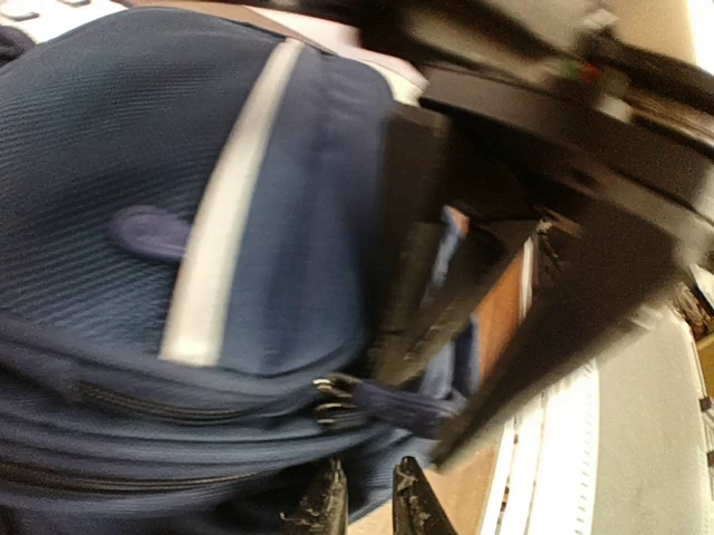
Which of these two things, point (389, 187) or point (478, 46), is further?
point (389, 187)

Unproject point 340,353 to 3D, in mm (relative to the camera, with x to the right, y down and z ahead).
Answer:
(-6, 17, 83)

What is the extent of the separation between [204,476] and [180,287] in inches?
1.46

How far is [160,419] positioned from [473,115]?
8.2cm

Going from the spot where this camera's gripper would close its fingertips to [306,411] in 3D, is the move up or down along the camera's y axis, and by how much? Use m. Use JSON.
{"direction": "up", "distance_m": 0.024}

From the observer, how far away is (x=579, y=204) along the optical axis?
93 millimetres

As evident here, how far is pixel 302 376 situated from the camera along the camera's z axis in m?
0.075

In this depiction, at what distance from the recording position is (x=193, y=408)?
2.32 inches

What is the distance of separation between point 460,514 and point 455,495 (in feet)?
0.046

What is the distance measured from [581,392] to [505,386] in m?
0.342

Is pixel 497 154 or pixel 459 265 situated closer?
pixel 497 154

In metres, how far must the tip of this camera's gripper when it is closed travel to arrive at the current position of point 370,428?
0.018

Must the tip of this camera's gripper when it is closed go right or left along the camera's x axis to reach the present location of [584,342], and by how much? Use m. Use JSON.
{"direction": "right", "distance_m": 0.034}

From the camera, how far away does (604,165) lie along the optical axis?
0.050 m

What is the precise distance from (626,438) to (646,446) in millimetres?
54

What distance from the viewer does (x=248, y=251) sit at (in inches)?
3.07

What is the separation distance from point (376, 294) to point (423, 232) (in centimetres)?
2.1

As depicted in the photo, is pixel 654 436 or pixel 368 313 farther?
pixel 654 436

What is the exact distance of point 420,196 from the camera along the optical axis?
0.081 metres

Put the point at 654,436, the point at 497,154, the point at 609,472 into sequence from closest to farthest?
1. the point at 497,154
2. the point at 609,472
3. the point at 654,436

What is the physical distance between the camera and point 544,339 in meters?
0.060

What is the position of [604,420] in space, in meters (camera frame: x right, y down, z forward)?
(0.252, 0.150, 0.325)

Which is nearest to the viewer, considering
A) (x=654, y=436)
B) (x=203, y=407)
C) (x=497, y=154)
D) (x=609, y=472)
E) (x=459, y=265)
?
(x=203, y=407)

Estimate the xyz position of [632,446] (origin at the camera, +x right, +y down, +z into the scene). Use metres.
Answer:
(0.301, 0.190, 0.324)

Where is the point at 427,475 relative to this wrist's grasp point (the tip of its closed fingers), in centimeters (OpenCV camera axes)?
(3.9, 7.5, 12.7)

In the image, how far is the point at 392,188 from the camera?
0.281 ft

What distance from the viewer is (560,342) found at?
57 millimetres
